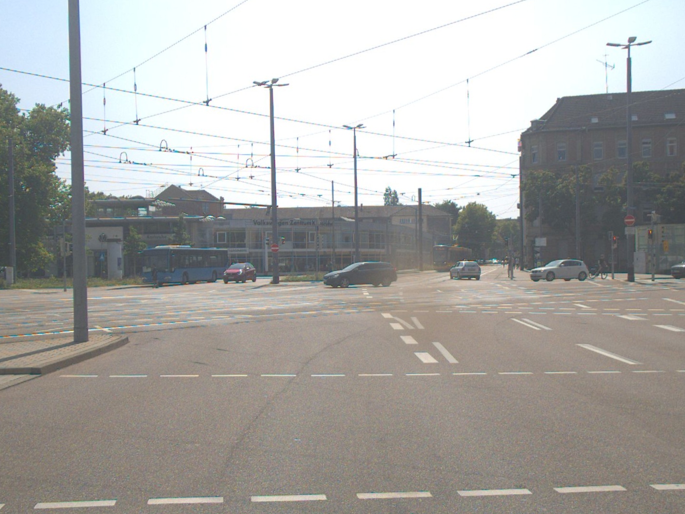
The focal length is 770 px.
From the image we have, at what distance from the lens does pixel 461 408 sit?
8434 mm

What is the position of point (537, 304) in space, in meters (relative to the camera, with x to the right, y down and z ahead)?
(6.57, 1.54, 26.22)

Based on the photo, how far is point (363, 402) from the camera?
886 centimetres

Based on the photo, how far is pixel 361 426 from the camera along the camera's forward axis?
742 cm

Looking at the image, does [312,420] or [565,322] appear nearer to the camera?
[312,420]

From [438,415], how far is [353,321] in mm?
12097

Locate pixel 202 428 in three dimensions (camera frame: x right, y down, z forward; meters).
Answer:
(-1.33, 1.55, 7.30)

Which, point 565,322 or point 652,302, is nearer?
point 565,322

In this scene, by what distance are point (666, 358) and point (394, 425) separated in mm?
7647

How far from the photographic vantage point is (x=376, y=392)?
376 inches

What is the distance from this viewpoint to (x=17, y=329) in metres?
18.8

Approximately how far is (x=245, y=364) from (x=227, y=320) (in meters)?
8.64

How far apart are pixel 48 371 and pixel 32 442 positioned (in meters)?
4.18

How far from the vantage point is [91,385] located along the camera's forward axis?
9.82m

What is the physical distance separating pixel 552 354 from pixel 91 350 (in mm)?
7913

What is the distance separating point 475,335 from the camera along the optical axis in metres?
17.0

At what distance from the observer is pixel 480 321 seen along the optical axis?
67.1 feet

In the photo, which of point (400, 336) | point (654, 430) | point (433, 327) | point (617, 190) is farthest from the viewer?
point (617, 190)

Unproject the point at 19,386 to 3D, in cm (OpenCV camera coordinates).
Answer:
(-405, 155, 962)

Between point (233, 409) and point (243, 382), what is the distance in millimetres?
1930

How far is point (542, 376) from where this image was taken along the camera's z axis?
11.0m

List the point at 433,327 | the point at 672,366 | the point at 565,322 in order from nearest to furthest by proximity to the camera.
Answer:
the point at 672,366
the point at 433,327
the point at 565,322

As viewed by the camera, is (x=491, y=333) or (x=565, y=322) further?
(x=565, y=322)
